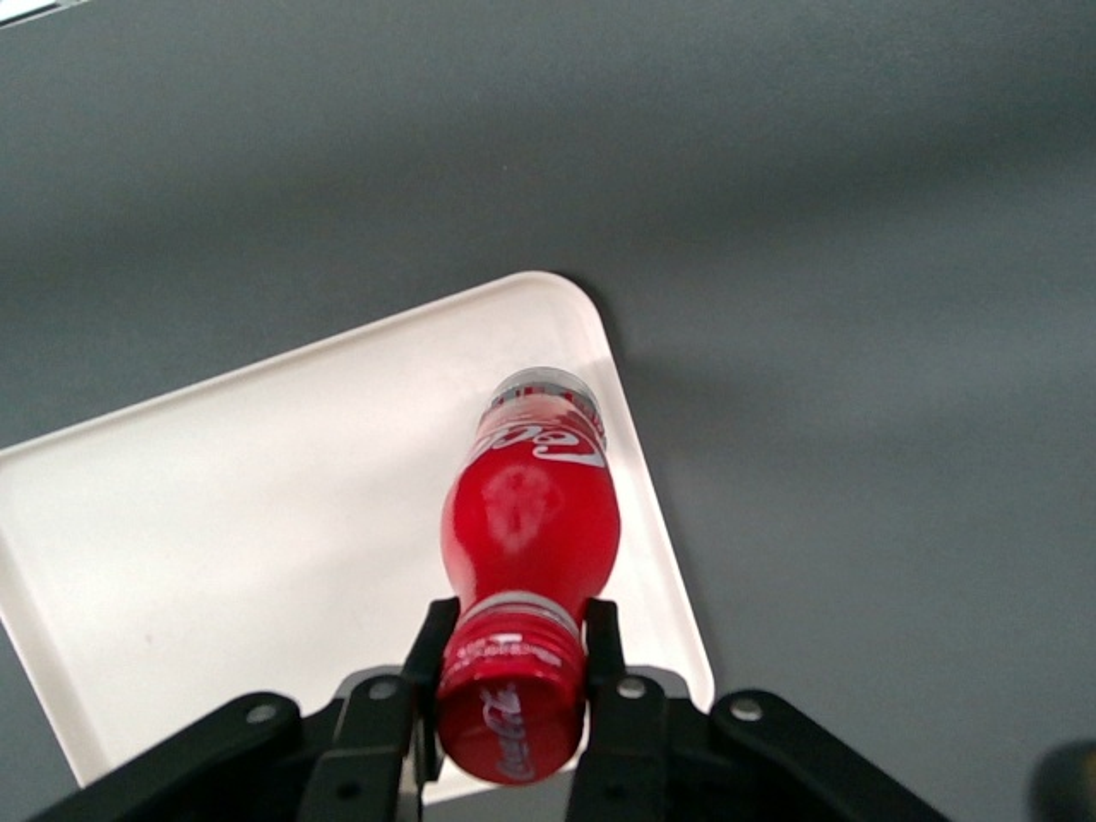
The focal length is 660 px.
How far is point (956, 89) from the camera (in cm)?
30.1
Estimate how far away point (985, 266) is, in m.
0.314
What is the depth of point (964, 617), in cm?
34.4
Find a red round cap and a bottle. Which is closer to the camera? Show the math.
Red round cap: at (511, 702), depth ≈ 11.1 cm
Bottle: at (531, 514), depth ≈ 16.0 cm
Depths: 11.1 < 16.0
Closer to the camera: red round cap
